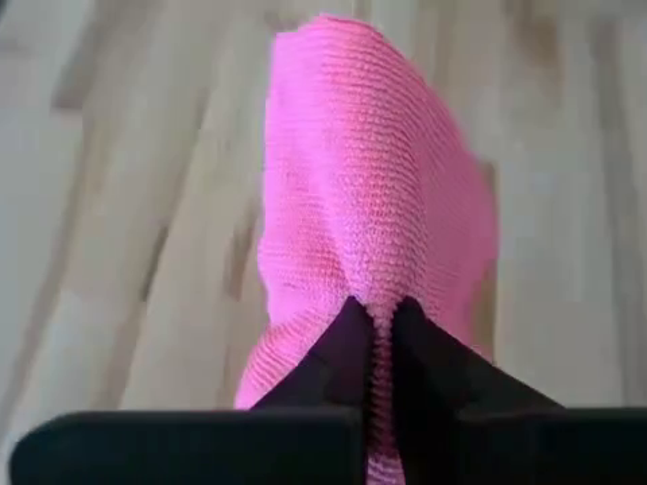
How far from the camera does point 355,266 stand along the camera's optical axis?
0.311 feet

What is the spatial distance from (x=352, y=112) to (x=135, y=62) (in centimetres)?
21.3

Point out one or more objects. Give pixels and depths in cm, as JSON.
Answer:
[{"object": "microfiber cloth", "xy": [368, 202], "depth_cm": 9.5}]

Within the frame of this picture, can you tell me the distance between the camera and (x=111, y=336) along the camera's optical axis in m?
0.212

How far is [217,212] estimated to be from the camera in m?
0.233

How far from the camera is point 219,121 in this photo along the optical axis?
25.0 cm

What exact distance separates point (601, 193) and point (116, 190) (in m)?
0.271

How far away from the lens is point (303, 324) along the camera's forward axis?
4.08 inches

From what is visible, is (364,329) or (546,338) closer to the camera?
(364,329)

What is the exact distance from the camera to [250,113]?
0.829ft

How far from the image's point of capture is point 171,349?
0.211 metres

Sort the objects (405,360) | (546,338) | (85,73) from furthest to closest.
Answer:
1. (85,73)
2. (546,338)
3. (405,360)

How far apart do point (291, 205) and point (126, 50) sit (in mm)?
217

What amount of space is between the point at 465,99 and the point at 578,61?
0.087m

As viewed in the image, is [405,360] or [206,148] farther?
[206,148]

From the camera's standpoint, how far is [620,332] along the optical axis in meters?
0.223

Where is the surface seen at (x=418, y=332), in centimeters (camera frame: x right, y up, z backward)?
(1.8, -1.7, -8.3)

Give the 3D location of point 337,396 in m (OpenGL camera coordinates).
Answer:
(0.002, -0.021, -0.060)
